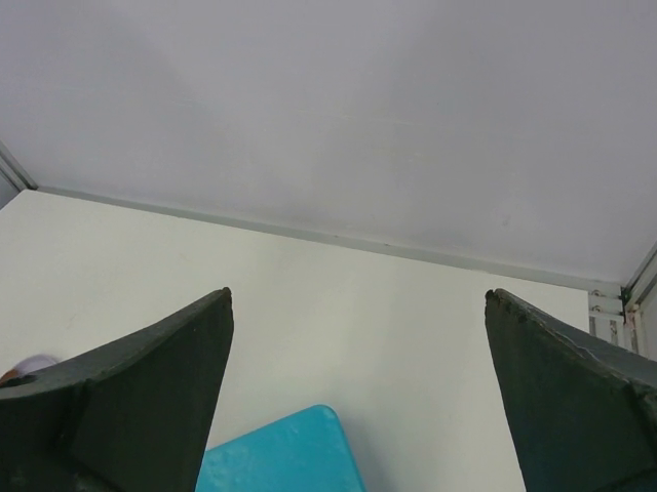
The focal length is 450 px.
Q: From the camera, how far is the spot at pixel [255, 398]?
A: 60.6 cm
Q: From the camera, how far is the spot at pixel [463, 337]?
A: 62.4 cm
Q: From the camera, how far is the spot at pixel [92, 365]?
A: 8.7 cm
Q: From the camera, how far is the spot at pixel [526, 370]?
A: 10.9 cm
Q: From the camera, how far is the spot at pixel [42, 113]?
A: 80.5 cm
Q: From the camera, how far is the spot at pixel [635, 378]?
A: 7.0 cm
